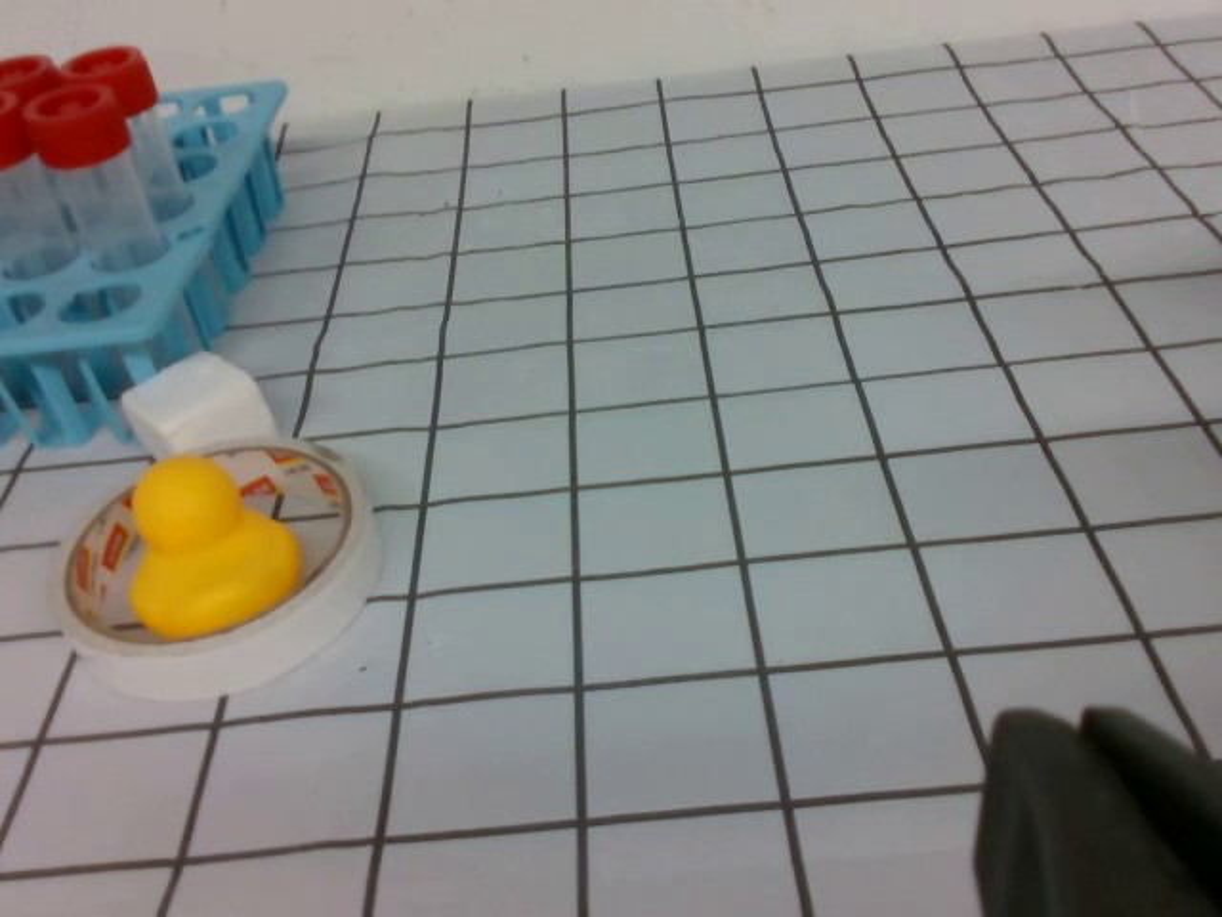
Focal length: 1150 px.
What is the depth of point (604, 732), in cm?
27.4
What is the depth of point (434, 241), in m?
0.451
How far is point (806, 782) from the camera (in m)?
0.259
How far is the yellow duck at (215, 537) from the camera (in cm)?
30.8
